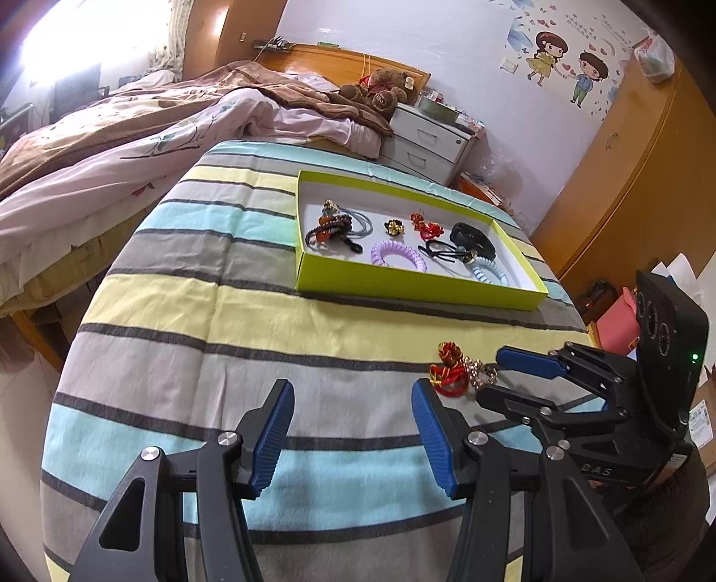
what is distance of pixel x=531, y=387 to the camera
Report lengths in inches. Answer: 8 in
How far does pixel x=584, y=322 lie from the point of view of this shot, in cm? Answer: 84 cm
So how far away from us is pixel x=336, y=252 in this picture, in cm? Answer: 23 cm
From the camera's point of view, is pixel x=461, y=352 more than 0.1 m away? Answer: yes
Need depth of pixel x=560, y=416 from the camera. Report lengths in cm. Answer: 12 cm
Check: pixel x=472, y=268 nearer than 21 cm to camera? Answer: no
